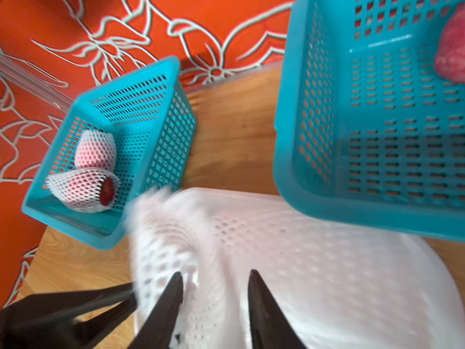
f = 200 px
Distance from the fingertips to the teal plastic basket at pixel (139, 108): 39.4 cm.
